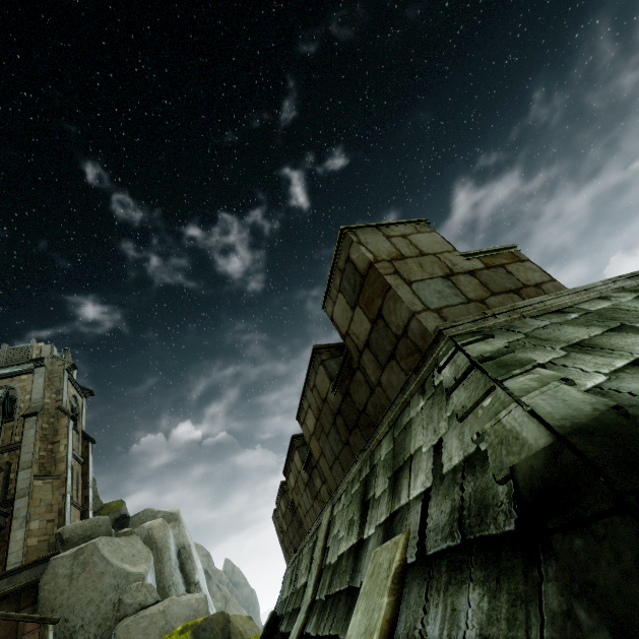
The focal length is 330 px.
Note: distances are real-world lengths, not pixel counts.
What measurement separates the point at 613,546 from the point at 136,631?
70.3 ft

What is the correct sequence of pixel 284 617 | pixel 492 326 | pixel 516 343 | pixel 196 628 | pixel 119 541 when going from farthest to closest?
pixel 119 541 → pixel 196 628 → pixel 284 617 → pixel 492 326 → pixel 516 343

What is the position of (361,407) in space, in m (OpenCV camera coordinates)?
(0.57, 1.21, 4.43)

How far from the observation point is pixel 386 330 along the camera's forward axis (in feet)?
11.5

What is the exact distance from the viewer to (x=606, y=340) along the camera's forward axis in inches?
82.7

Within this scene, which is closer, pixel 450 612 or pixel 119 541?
pixel 450 612

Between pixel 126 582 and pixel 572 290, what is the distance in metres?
22.7

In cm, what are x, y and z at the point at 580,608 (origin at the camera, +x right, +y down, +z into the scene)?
(65, 72, 80)

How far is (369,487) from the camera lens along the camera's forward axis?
143 inches

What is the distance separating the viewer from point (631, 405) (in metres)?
1.31

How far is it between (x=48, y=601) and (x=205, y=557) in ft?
207

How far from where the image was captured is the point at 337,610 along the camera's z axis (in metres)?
3.23

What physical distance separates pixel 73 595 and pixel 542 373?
23217mm

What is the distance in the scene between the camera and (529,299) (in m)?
3.55

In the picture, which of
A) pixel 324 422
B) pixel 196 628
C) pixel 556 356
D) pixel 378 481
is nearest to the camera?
pixel 556 356

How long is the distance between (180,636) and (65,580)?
912 centimetres

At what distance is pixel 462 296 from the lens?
3394 millimetres

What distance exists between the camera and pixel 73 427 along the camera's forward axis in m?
25.0

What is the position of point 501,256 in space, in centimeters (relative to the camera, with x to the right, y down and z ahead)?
(229, -79, 409)

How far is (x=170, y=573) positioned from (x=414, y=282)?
26329 millimetres

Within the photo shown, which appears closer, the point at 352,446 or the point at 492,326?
the point at 492,326

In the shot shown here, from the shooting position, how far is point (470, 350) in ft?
6.81
